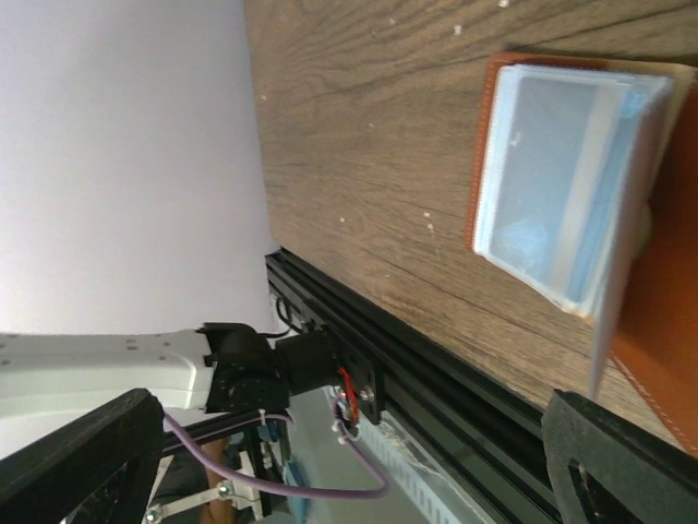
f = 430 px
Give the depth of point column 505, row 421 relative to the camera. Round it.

~26 cm.

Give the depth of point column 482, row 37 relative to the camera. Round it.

~21 cm.

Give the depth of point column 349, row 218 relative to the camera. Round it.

~40 cm.

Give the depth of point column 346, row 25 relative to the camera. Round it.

~33 cm.

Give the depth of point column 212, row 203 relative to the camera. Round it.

~68 cm.

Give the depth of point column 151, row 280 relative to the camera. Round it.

~67 cm.

